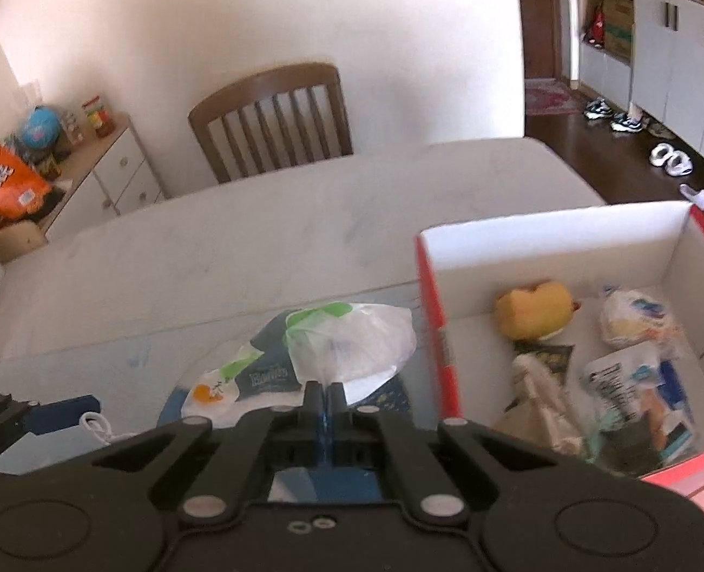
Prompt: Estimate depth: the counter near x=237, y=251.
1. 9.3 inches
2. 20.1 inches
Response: 2.

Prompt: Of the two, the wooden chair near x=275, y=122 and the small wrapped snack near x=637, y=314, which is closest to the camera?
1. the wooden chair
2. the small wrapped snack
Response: 2.

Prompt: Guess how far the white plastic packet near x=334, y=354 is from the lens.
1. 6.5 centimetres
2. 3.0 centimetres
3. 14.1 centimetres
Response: 3.

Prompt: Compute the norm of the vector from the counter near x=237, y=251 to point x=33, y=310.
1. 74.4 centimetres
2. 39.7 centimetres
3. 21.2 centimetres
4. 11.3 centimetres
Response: 2.

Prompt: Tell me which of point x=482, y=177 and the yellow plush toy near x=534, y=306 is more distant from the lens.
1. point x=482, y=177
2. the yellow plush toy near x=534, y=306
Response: 1.

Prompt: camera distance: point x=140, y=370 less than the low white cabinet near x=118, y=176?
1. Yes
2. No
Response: 1.

